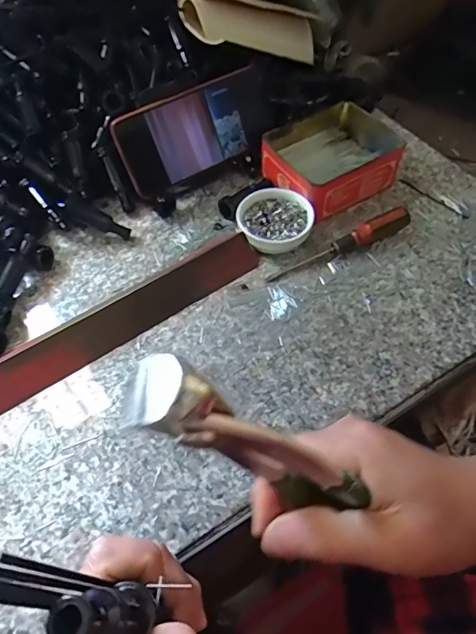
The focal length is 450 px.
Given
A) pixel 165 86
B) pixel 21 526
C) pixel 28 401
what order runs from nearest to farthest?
pixel 21 526 → pixel 28 401 → pixel 165 86

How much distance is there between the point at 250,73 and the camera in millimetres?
464

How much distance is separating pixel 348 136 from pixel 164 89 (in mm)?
220

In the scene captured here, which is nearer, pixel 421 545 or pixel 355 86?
pixel 421 545

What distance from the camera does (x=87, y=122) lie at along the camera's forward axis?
480mm

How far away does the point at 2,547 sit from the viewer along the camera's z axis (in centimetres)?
30.2

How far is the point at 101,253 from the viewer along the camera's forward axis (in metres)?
0.449

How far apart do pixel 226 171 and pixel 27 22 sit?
245 millimetres

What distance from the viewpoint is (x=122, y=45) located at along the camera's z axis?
19.41 inches

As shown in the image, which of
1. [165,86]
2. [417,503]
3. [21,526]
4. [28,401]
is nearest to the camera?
[417,503]

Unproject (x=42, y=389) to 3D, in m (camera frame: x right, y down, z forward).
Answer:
(-0.160, 0.060, 0.367)

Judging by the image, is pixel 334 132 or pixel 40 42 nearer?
pixel 40 42

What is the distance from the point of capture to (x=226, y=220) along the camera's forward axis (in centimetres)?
46.5

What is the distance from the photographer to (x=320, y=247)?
0.444 m

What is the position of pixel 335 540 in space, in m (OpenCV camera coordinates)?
(0.043, 0.099, 0.198)

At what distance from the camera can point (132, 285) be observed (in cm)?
42.5

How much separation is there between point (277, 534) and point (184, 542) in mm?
120

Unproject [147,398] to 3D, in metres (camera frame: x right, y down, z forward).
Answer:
(-0.072, 0.065, 0.356)

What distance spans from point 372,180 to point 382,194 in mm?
36

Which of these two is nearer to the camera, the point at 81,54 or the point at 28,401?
the point at 28,401

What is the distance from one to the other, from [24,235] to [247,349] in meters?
0.236

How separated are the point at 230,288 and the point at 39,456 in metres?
0.210

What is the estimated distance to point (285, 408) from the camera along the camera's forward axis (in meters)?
0.352
